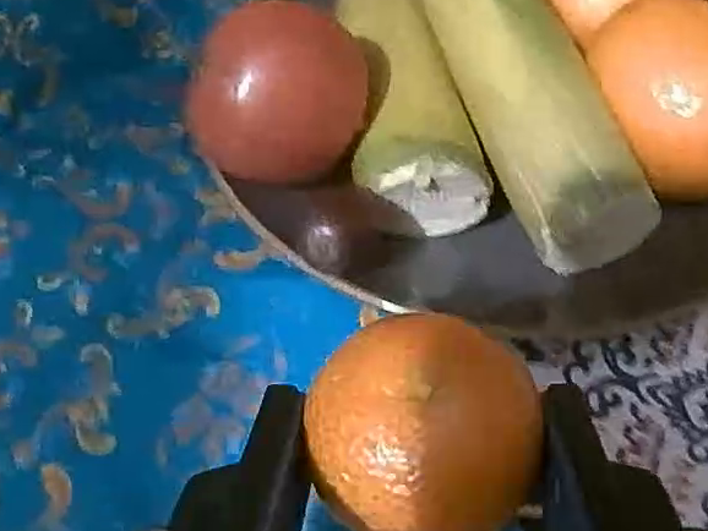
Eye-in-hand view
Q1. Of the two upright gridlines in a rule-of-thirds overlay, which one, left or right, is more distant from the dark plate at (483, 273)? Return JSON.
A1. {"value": "left"}

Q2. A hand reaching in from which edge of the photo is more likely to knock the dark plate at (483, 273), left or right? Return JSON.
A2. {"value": "right"}

